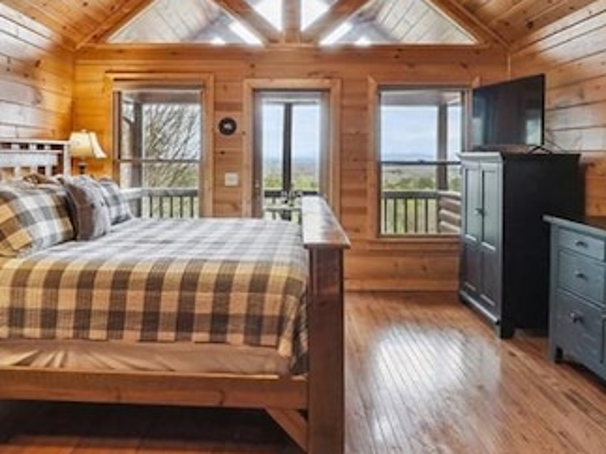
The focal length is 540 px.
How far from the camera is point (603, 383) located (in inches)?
128

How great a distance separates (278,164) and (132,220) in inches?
76.8

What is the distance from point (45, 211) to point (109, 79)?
2766mm

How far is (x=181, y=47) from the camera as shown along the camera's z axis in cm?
513

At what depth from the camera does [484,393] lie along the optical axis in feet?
10.2

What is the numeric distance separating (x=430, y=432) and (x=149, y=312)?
1.43 m

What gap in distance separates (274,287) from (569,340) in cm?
205

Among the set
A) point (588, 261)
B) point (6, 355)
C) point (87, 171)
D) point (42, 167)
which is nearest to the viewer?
point (6, 355)

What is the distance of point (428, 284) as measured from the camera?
543cm

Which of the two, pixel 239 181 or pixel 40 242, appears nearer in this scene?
pixel 40 242

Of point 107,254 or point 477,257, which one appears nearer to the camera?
point 107,254

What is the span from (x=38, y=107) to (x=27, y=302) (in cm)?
272

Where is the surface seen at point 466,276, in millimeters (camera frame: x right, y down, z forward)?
(1432, 415, 4868)

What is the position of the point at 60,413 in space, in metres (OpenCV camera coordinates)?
(-1.21, 0.92, 2.76)

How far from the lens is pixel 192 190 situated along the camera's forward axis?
542 centimetres

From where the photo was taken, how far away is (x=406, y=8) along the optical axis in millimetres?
5093

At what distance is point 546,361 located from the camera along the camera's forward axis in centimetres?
361

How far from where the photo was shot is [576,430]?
8.91 feet

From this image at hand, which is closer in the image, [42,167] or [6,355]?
[6,355]

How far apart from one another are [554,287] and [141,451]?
2.64m

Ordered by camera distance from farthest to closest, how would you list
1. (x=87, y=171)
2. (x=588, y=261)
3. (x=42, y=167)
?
1. (x=87, y=171)
2. (x=42, y=167)
3. (x=588, y=261)

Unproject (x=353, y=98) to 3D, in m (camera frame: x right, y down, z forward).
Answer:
(0.50, -1.29, 5.26)

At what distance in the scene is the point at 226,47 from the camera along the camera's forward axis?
5111 mm
